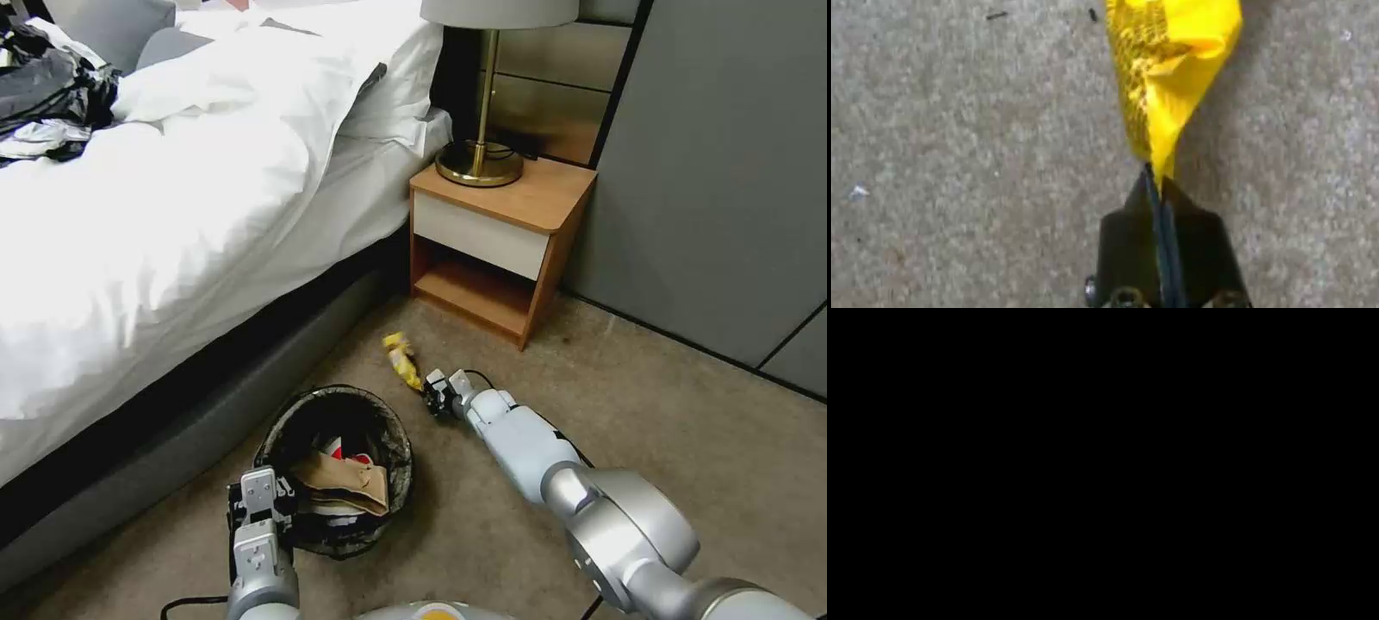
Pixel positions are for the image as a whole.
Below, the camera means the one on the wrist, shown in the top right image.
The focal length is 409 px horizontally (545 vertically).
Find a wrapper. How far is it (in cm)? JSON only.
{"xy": [1166, 19], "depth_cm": 12.7}
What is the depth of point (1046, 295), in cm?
13.1
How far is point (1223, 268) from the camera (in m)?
0.10
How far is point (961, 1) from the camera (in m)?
0.16
